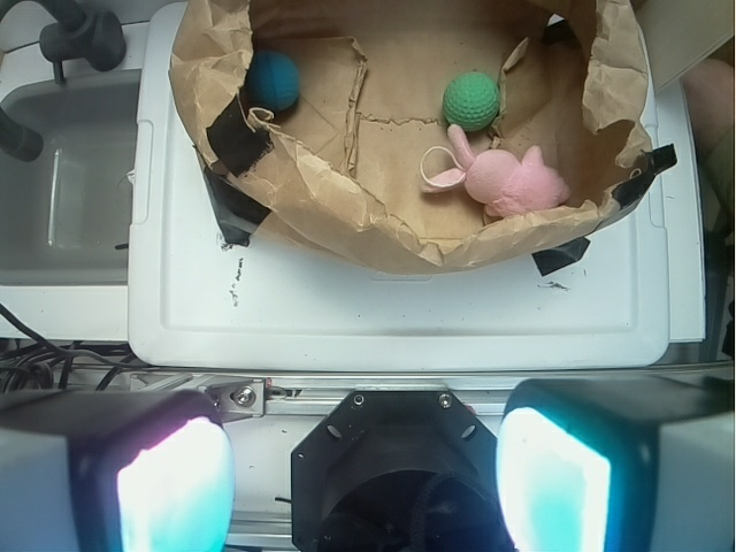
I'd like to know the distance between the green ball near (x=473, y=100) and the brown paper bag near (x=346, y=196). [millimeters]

155 millimetres.

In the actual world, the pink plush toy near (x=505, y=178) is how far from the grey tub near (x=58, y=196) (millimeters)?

418 millimetres.

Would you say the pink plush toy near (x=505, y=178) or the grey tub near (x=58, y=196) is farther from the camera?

The grey tub.

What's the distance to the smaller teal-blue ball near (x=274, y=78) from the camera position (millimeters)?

263 millimetres.

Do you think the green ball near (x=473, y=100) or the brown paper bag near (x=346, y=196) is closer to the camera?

The brown paper bag.

